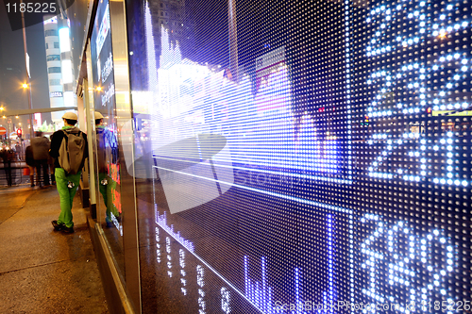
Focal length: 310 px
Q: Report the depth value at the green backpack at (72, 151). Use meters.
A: approximately 4.38 m
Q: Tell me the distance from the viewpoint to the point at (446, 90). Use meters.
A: approximately 1.23 m
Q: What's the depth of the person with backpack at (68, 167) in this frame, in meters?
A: approximately 4.35 m
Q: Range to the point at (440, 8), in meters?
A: approximately 1.23 m
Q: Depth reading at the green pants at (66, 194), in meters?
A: approximately 4.47 m
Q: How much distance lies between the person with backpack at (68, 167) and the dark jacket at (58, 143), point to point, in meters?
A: approximately 0.36 m
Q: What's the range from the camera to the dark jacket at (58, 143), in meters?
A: approximately 4.36 m
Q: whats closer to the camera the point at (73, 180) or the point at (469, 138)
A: the point at (469, 138)
